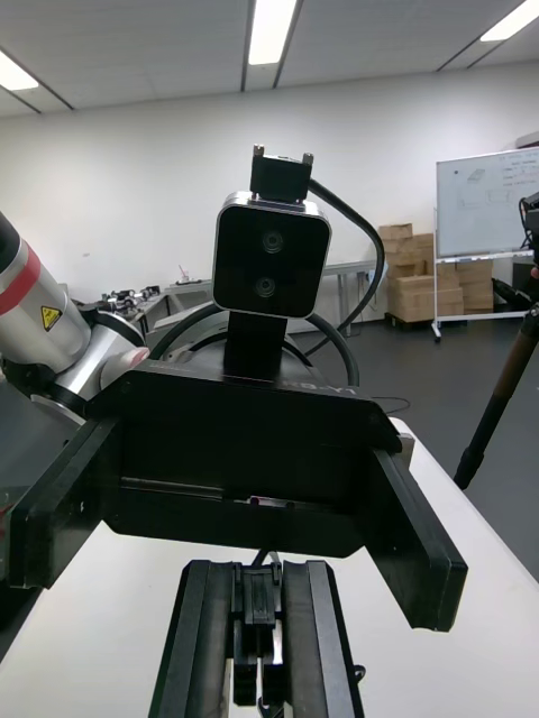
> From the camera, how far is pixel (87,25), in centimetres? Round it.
296 cm
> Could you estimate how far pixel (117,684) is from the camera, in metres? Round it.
0.52 m
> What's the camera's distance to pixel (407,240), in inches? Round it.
181 in
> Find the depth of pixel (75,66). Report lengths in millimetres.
3494 mm
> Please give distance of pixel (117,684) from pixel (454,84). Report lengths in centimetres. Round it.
542 cm
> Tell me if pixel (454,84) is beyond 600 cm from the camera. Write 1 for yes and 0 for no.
0
